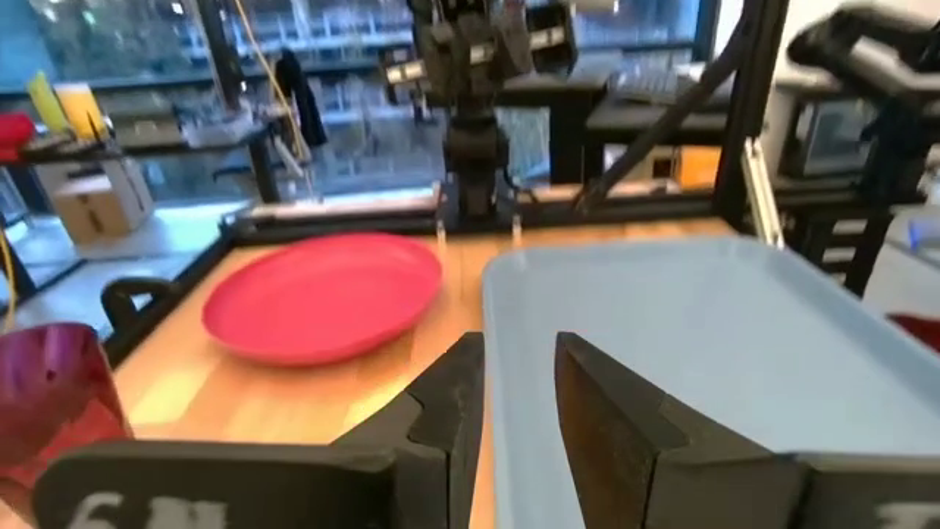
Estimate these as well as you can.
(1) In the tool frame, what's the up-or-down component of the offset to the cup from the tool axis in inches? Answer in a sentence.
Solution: Jog 4.6 in down.
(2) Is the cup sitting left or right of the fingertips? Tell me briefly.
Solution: Going by the photo, left.
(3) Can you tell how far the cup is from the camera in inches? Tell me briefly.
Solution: About 11.0 in.
